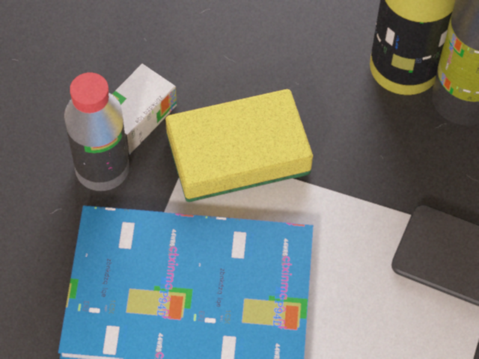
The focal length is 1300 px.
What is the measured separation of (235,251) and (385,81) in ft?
0.73

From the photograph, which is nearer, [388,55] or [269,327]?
[269,327]

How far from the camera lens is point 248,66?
1196 millimetres

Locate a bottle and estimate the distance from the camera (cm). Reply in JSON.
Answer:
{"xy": [96, 134], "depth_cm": 105.2}

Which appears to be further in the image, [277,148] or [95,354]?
[277,148]

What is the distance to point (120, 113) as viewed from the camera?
1.06m

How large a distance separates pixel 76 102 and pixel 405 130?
1.018 ft

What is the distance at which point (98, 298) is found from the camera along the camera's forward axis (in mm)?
1066

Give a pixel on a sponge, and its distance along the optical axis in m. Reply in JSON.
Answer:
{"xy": [239, 145], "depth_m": 1.118}

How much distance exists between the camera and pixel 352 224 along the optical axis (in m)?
1.11

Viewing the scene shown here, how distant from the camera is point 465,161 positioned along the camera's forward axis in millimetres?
1149

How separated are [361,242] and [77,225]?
0.24 metres

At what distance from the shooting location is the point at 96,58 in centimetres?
119.9

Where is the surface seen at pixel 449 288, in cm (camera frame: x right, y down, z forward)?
(17.5, 9.1, 107.8)

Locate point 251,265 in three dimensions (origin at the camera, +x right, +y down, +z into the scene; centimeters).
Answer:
(1.0, 7.2, 108.1)

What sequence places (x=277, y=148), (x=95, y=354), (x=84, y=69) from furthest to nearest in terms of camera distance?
(x=84, y=69) > (x=277, y=148) > (x=95, y=354)

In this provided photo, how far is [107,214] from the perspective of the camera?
1.10 m

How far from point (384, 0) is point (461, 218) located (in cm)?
19.9

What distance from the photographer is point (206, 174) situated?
1.10m
